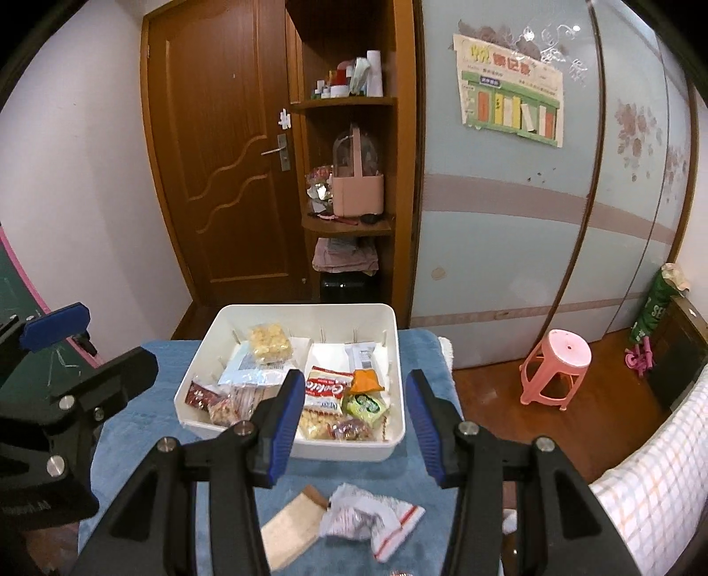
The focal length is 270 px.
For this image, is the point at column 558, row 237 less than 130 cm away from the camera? yes
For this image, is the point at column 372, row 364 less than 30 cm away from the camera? no
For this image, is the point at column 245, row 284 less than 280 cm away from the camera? yes
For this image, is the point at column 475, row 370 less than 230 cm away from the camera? yes
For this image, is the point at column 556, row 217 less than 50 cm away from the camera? no
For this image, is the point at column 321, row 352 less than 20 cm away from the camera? no
